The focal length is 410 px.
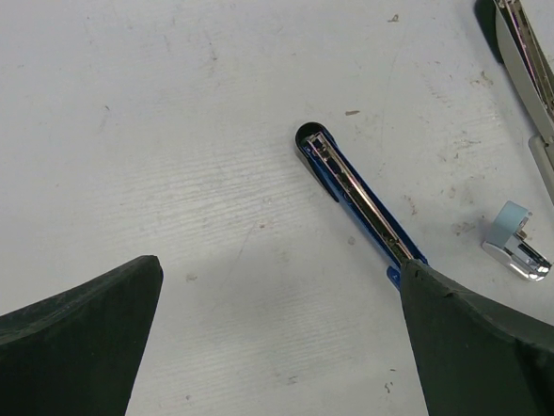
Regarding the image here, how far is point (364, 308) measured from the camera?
13.54 inches

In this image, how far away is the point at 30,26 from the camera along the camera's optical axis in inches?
13.32

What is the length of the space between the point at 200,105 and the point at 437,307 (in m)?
0.282

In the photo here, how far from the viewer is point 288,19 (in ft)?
1.151

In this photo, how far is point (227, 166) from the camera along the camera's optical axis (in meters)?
0.342

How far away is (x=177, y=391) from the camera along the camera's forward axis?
332 millimetres

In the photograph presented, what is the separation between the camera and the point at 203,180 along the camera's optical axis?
34.1cm

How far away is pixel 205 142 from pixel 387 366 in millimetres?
245

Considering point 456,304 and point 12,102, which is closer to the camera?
point 456,304

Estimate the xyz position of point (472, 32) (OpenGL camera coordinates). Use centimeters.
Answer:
(17.6, 15.8, -36.1)

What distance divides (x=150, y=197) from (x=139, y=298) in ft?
0.719

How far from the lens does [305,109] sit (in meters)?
0.348

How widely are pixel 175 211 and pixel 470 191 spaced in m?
0.256

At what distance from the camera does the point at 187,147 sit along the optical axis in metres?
0.341

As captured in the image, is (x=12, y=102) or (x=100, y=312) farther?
(x=12, y=102)

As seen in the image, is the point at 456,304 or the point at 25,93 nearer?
the point at 456,304

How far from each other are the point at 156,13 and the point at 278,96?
0.399 ft

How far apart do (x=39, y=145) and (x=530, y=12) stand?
44.3 cm

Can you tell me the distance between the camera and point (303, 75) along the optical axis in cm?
35.0

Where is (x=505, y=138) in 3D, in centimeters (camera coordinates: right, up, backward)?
(20.6, 6.2, -35.8)

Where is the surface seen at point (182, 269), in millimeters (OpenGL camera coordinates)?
(-77, -51, -336)
